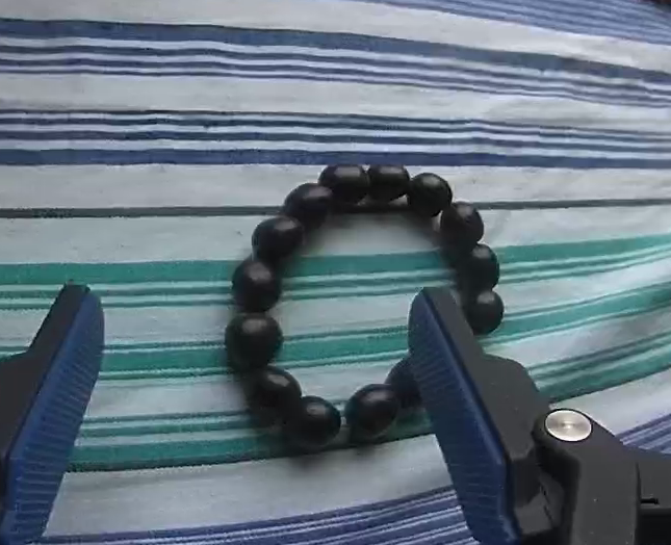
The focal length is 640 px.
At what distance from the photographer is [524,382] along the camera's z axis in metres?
0.096

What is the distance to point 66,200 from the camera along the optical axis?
147mm

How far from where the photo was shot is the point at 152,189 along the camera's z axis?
0.510ft

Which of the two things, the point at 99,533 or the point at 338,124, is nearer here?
the point at 99,533

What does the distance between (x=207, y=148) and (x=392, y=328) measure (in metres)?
0.068

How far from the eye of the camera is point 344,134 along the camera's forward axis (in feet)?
0.591

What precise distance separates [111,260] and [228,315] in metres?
0.031

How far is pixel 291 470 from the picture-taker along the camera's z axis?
14.6cm

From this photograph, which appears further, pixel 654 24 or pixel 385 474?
pixel 654 24

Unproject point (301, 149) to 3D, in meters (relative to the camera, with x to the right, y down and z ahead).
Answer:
(-0.009, -0.034, 0.173)

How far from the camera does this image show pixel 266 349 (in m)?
0.147

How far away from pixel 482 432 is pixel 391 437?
7.1 cm

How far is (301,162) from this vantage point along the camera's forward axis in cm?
17.2

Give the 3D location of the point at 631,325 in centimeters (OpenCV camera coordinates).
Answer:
(9.4, 2.0, 19.0)

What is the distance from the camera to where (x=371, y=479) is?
15.1cm

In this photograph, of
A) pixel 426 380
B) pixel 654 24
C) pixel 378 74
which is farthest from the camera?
pixel 654 24

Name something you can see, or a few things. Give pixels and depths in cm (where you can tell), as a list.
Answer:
- black bead bracelet [362, 301]
- striped bedspread [362, 30]: 19.5 cm

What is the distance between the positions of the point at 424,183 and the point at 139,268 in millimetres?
79
